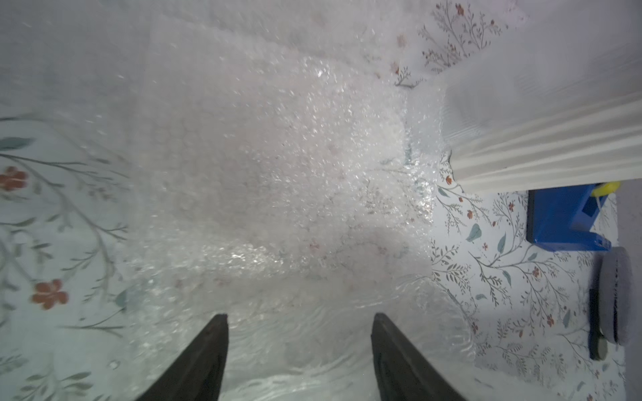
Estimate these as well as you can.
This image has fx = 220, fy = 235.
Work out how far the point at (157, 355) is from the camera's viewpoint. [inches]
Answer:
6.4 inches
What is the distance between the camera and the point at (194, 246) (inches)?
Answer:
6.9 inches
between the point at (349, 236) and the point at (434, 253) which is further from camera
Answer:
the point at (434, 253)
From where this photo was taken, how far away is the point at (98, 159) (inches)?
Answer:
6.3 inches
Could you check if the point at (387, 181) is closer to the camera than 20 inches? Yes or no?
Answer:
yes
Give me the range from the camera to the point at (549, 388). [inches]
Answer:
11.8 inches
